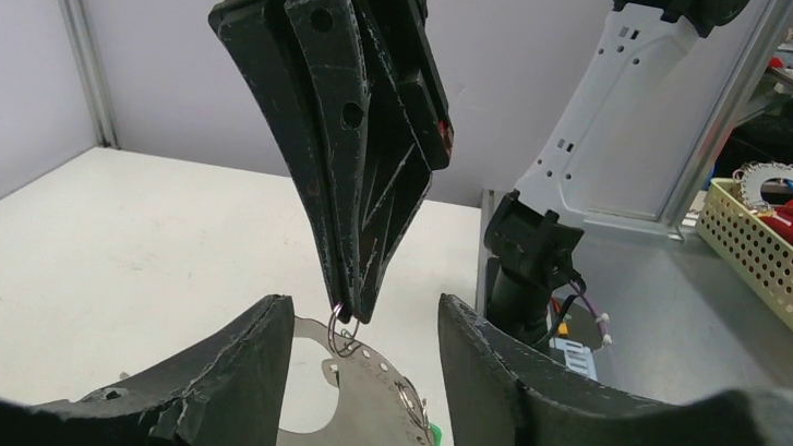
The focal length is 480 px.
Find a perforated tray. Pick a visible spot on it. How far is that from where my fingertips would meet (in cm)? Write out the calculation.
Where the fingertips would meet: pixel (362, 305), depth ≈ 14.9 cm
Perforated tray: pixel (775, 268), depth ≈ 59.5 cm
Ahead = object depth - fingertip depth = 59.5 - 14.9 = 44.6 cm
Right of the fingertips ≈ 52.0 cm
Down from the fingertips ≈ 1.0 cm
Distance = √(ahead² + right² + down²) = √(44.6² + 52.0² + 1.0²) = 68.5 cm
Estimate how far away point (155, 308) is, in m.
0.528
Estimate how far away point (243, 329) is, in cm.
10.9
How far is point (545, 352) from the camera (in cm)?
51.7
